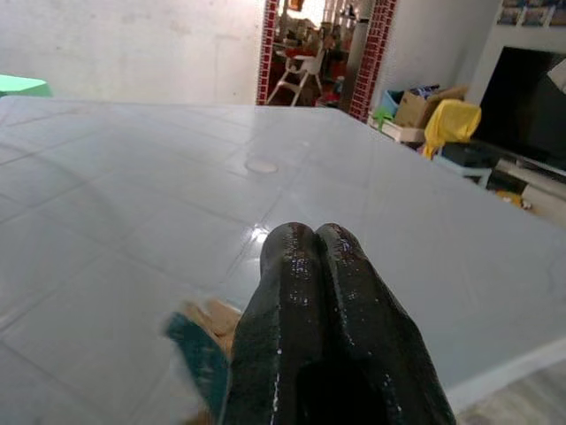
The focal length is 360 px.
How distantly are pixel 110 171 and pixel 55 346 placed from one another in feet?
0.967

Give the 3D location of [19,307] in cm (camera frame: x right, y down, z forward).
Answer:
(-19.2, 6.7, 25.7)

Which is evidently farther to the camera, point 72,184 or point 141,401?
point 72,184

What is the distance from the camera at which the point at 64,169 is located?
0.463 meters

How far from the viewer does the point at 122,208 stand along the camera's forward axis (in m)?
0.398

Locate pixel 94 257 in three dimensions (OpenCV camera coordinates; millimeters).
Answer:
(-171, 39, 320)

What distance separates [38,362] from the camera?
0.224 m

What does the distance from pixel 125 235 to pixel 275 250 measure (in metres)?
0.314

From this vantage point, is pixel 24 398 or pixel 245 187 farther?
pixel 245 187

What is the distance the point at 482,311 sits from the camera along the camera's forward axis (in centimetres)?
33.2

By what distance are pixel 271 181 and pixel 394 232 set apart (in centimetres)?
18.5

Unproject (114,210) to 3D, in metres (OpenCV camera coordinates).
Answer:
(-0.189, -0.003, 0.394)

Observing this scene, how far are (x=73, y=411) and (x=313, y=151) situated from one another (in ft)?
1.790

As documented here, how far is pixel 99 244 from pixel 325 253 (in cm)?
31.6

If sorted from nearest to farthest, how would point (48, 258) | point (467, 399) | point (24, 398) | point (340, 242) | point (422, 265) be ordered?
point (340, 242)
point (24, 398)
point (467, 399)
point (48, 258)
point (422, 265)

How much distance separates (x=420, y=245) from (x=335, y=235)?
1.204 ft

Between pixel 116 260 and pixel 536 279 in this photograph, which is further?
pixel 536 279

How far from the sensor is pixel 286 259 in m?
0.076

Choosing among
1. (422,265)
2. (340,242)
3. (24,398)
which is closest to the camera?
(340,242)

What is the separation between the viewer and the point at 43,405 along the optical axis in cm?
20.2

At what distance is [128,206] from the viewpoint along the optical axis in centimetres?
40.4

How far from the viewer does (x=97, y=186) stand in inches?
17.15

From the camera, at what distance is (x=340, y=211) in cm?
47.0
